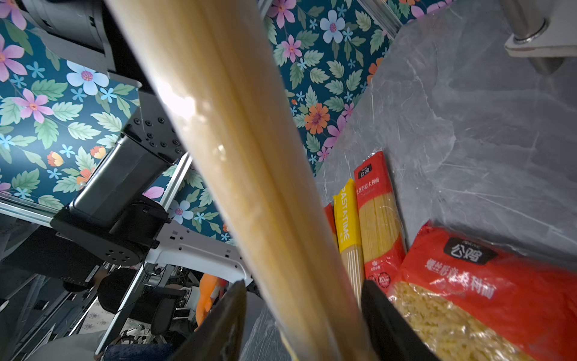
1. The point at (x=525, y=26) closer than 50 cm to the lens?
yes
